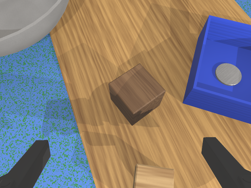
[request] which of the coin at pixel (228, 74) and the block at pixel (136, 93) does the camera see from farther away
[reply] coin
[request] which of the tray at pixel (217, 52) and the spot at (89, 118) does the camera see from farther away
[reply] tray at pixel (217, 52)
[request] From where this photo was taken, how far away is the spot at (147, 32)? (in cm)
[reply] 22.1
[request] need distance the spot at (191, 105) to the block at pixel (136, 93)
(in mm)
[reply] 62
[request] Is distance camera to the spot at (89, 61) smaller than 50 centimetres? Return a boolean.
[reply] True
